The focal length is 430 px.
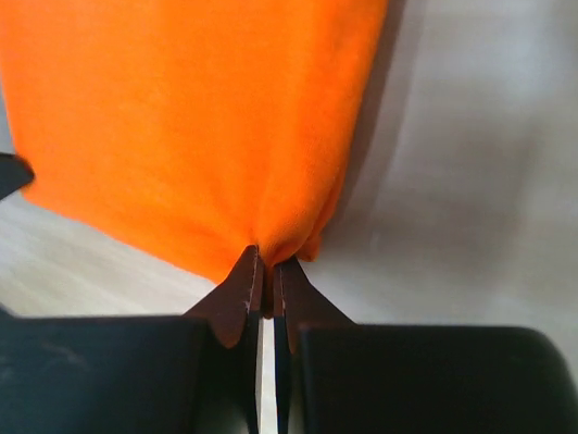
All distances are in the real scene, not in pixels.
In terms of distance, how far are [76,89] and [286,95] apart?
0.113 m

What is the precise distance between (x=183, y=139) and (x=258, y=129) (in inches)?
1.42

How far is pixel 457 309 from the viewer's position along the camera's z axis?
0.129 meters

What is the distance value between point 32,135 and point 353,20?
185 millimetres

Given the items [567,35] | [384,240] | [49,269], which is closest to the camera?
[567,35]

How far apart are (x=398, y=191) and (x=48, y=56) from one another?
17.1 centimetres

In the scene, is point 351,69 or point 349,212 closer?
point 351,69

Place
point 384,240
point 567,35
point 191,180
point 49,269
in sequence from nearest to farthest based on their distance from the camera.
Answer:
1. point 567,35
2. point 384,240
3. point 191,180
4. point 49,269

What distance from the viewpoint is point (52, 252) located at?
0.273m

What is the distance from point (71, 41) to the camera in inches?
7.08

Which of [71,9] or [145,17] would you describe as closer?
[145,17]

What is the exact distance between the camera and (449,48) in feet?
0.352

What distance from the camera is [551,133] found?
10.1cm

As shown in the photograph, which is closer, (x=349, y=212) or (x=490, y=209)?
(x=490, y=209)

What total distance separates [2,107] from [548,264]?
290 mm

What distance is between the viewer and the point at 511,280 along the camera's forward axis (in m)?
0.117

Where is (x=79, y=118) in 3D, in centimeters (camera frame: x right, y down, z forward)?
(-9.7, -4.6, 19.3)

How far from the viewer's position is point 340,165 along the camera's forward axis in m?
0.130

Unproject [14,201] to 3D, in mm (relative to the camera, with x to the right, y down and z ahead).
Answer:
(-187, -10, 282)

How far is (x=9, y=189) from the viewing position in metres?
0.221

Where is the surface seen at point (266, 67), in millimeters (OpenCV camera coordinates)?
(-7, -46, 132)

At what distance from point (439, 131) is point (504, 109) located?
17 millimetres

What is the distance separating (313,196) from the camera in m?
0.133
